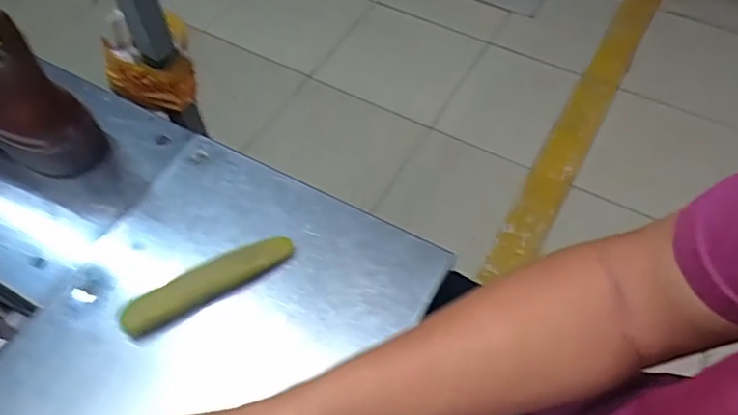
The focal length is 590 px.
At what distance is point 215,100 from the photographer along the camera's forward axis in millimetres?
1661

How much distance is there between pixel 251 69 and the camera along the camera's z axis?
64.17 inches

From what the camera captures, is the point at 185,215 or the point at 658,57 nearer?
the point at 185,215

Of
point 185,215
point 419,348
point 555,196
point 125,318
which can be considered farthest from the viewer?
point 555,196

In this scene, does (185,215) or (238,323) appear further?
(185,215)

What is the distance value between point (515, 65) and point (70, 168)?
1.44 metres

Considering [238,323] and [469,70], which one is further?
[469,70]

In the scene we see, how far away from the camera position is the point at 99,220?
1.887 ft

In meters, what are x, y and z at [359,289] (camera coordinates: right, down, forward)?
(-0.008, 0.073, 0.529)

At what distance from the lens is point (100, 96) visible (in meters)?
0.69

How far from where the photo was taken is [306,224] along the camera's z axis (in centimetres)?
56.2

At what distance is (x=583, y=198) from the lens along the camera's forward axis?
143.3 centimetres

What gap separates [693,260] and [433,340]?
0.480ft

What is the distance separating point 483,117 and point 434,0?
39.6cm

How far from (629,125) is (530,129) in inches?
12.62

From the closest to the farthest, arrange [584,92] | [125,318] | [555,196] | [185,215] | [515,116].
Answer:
[125,318], [185,215], [555,196], [584,92], [515,116]

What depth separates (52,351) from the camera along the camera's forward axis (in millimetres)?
504

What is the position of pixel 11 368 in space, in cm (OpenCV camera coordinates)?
(-30.1, 13.5, 49.7)

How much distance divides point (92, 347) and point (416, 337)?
1.006 feet

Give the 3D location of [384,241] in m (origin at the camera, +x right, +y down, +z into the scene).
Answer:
(0.015, 0.032, 0.547)

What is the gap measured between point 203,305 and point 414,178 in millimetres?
1268

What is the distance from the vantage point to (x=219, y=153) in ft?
2.01

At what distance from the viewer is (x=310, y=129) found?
170.2 cm
